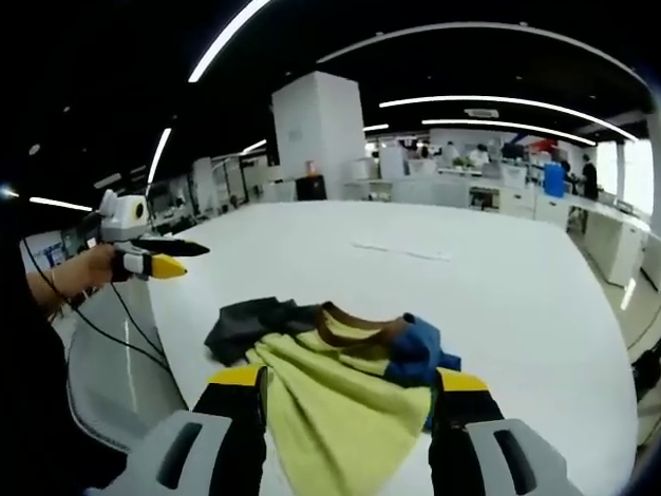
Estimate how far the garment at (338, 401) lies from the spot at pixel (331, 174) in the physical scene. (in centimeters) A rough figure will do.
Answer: 313 centimeters
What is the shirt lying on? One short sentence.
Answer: The shirt is lying on the white table.
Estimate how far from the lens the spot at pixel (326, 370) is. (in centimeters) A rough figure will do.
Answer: 25 centimeters
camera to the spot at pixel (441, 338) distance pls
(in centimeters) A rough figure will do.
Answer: 27 centimeters
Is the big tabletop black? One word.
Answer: No
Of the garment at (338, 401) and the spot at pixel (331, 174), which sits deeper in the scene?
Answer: the spot at pixel (331, 174)
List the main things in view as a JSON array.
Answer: ["shirt", "white table", "gripper jaws", "hand holding a device", "white pillar", "ceiling lights", "people", "blue container"]
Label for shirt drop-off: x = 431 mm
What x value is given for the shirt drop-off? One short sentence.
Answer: The x value for the shirt drop-off is 431 mm.
